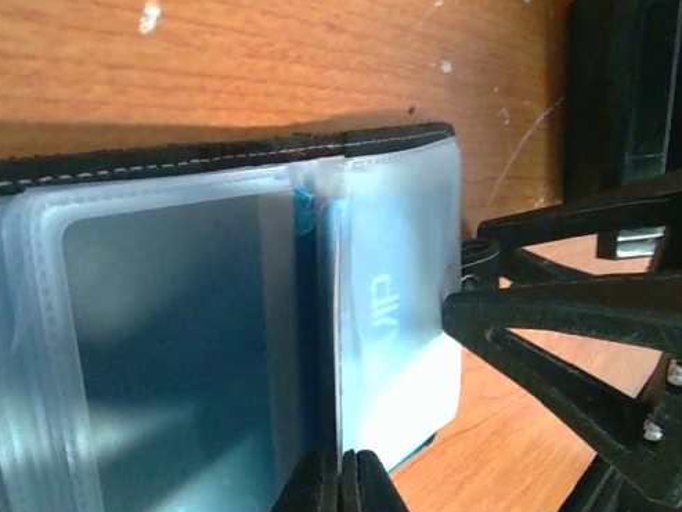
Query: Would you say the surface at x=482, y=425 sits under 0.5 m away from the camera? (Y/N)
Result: Y.
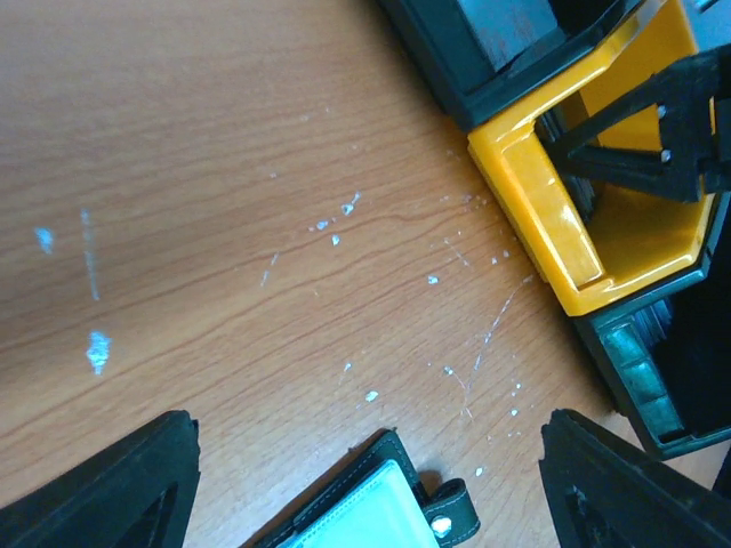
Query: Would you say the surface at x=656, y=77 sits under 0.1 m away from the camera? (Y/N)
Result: N.
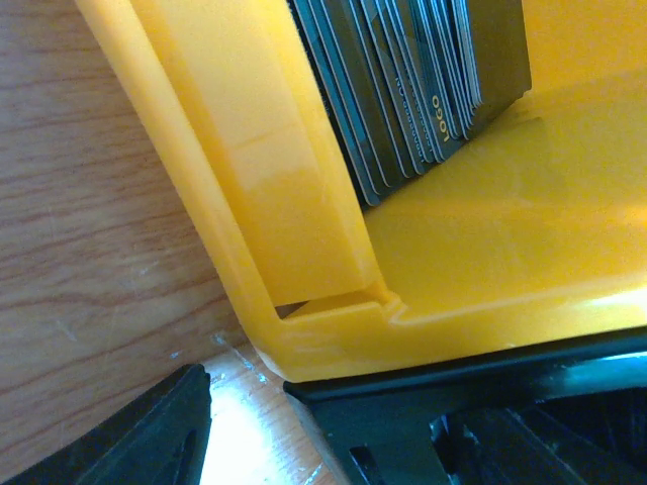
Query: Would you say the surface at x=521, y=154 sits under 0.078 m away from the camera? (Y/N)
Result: N.
